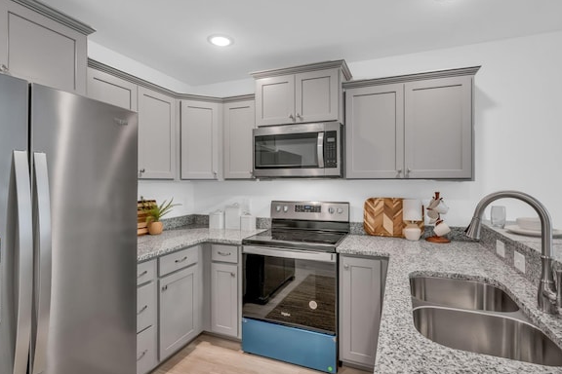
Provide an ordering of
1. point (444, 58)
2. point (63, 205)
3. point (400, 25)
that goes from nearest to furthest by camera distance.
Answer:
point (63, 205), point (400, 25), point (444, 58)

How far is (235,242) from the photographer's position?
97.8 inches

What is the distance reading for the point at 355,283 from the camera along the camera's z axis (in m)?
2.17

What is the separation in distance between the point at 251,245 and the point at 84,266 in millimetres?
1217

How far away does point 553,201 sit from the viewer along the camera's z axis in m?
2.25

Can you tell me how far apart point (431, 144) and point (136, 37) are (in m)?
2.40

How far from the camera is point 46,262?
4.00ft

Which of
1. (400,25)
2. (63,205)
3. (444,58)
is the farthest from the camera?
(444,58)

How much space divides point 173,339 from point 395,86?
2612mm

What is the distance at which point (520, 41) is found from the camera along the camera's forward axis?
231 centimetres

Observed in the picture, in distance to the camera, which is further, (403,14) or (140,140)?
(140,140)

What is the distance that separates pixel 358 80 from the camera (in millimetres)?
2457

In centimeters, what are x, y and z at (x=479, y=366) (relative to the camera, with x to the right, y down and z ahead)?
(51, 46, 78)

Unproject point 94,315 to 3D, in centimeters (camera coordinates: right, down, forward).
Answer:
(-94, 65, 150)

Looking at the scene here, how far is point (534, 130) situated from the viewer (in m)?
2.29

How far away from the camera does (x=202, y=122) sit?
287 centimetres

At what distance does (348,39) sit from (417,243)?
5.47 ft

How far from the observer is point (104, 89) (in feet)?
6.87

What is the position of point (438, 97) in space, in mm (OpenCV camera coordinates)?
(1181, -671, 2255)

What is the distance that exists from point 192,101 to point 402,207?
7.01 ft

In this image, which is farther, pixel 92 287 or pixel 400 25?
pixel 400 25

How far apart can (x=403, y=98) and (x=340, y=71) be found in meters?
0.54

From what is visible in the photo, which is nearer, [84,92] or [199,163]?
[84,92]
